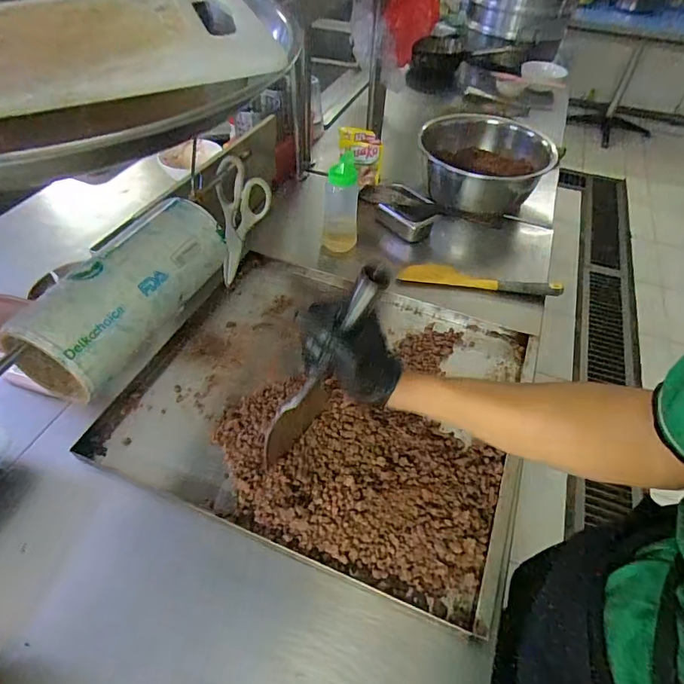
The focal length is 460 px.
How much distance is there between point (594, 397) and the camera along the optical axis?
1.408 feet

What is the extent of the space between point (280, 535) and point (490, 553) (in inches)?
10.79

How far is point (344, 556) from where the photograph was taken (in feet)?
1.92

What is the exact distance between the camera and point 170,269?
454mm

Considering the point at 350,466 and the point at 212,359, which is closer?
the point at 350,466

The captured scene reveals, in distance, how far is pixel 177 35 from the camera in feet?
1.09

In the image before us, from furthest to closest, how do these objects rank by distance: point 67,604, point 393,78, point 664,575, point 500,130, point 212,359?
point 500,130
point 393,78
point 212,359
point 67,604
point 664,575

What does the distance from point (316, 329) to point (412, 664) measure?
1.367ft

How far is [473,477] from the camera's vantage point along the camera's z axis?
2.150 feet

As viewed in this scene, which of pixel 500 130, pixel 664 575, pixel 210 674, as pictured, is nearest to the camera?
pixel 664 575

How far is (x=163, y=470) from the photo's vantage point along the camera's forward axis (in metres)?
0.69

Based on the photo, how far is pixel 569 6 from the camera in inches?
80.96

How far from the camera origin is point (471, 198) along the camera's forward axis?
119.6 centimetres

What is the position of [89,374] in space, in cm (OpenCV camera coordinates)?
(-20.7, 2.7, 37.9)

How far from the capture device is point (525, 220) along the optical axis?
1193 millimetres

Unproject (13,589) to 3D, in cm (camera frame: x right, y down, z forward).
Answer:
(-41.7, 31.5, 58.8)

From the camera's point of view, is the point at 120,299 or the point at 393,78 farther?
the point at 393,78

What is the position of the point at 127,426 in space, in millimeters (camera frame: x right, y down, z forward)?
(-342, 135, 738)

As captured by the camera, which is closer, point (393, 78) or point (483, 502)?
point (483, 502)

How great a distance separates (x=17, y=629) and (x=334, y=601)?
0.39 meters

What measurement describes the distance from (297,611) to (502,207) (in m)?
1.05

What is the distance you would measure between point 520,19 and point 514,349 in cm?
181.1

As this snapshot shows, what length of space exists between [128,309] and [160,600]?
391 mm
